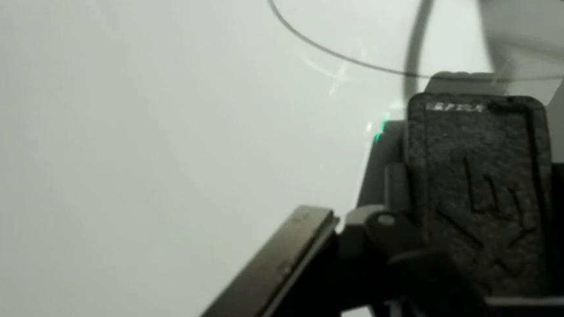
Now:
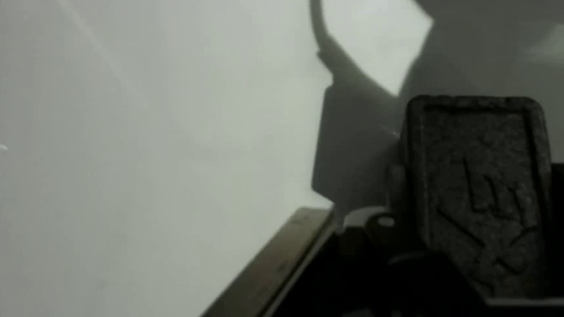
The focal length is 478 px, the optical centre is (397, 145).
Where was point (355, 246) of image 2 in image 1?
on the gripper
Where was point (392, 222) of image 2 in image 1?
on the gripper
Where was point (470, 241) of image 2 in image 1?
moved
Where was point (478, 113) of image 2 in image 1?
moved
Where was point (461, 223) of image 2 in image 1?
moved
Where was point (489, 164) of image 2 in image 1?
moved
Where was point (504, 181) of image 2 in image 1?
moved
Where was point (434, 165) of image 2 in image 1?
moved
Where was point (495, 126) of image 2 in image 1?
moved
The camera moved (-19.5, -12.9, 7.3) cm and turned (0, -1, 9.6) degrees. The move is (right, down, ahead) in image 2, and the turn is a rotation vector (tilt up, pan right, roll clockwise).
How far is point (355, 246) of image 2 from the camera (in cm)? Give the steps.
Match in image 1: it moves with the camera, so can't triangulate
Estimated depth ≈ 11.9 cm
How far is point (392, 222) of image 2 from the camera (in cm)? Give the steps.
Match in image 1: it moves with the camera, so can't triangulate
Estimated depth ≈ 12.2 cm
